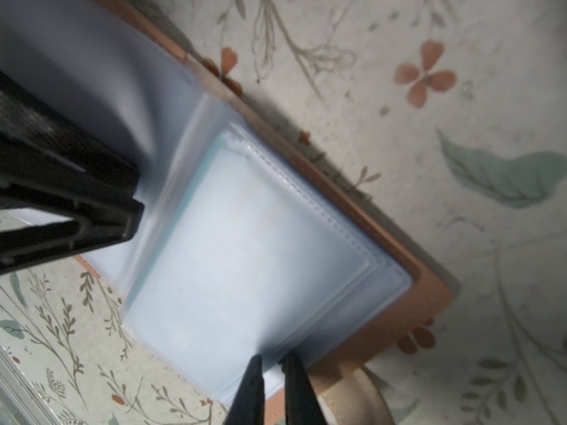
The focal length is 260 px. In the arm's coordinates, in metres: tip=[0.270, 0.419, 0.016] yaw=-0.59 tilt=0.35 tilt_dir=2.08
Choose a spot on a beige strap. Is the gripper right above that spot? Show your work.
Beige strap: at (354, 400)
Where the gripper would land: (281, 368)
Gap right in the image ≈ 0.027 m
Gap up in the image ≈ -0.006 m
Image right, in the arm's axes = (cos(yaw), sin(yaw)) = (cos(-0.59), sin(-0.59)) = (0.831, -0.556)
Image up, in the arm's axes = (-sin(yaw), cos(yaw)) = (0.556, 0.831)
Move = gap right × image right + gap up × image up = 0.027 × (0.831, -0.556) + (-0.006) × (0.556, 0.831) = (0.019, -0.020) m
Target = tip + move = (0.270, 0.419) + (0.019, -0.020) = (0.289, 0.399) m
Length of the move = √(0.019² + (-0.020)²) = 0.028 m
Lined up (within 0.02 m)? 0.028 ≥ 0.02, so no
